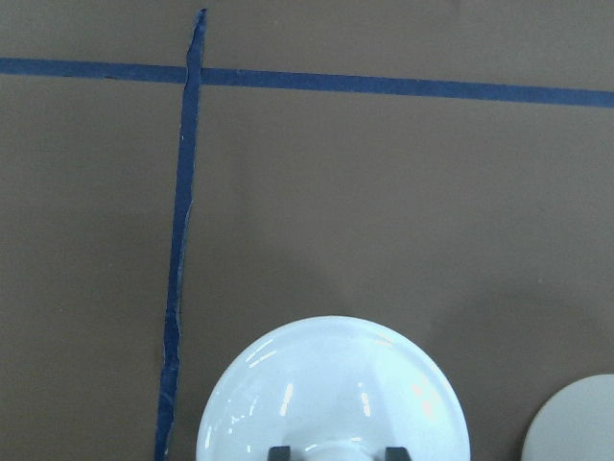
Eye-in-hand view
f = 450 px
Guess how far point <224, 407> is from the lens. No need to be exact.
19 cm
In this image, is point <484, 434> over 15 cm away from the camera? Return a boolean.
True
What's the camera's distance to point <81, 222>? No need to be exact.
25 cm
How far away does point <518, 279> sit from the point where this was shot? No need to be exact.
25 cm
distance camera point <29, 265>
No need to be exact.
24 cm
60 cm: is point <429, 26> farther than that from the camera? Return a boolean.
False
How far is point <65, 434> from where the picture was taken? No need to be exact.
23 cm
